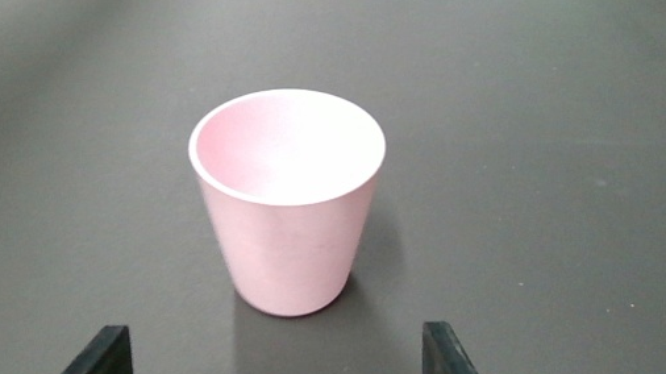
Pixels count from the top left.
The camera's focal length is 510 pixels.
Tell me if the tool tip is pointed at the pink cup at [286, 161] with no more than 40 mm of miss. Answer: No
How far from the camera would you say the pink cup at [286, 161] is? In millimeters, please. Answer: Approx. 240 mm
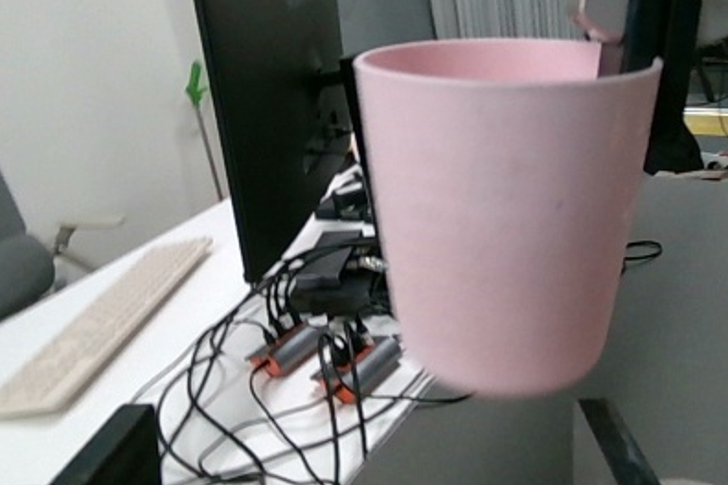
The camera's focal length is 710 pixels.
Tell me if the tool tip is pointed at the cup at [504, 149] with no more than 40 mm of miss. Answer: No
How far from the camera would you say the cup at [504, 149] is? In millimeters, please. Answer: Approx. 183 mm
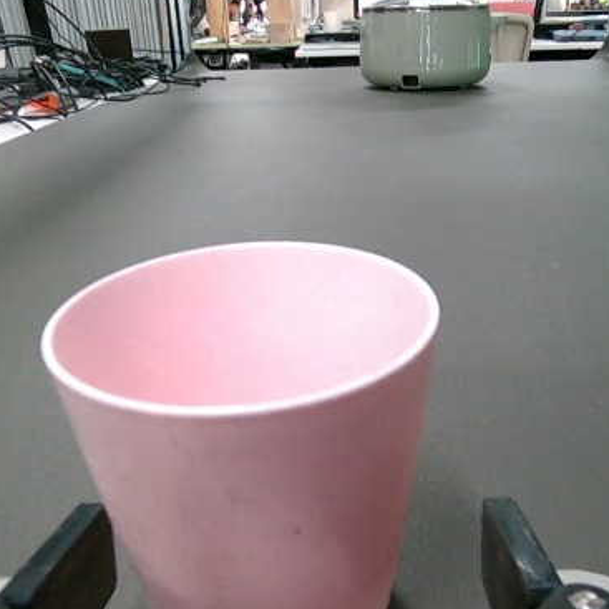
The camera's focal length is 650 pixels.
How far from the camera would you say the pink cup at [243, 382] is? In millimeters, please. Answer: Approx. 160 mm
